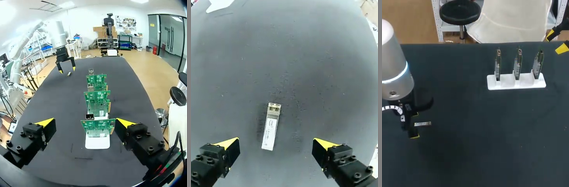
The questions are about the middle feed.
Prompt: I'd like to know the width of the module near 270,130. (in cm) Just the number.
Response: 1.3

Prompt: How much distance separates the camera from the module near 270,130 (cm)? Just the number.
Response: 11.0

